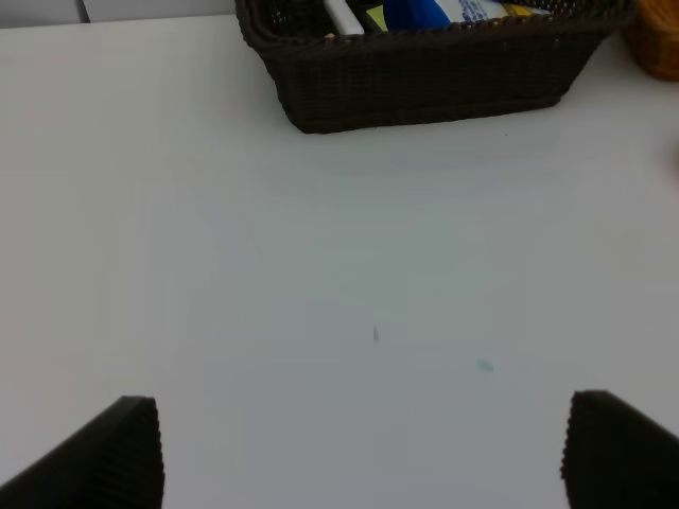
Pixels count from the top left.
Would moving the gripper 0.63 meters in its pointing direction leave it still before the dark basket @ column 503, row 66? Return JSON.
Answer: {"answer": false}
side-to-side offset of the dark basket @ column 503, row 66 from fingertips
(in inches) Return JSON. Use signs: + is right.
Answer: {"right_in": 4.8}
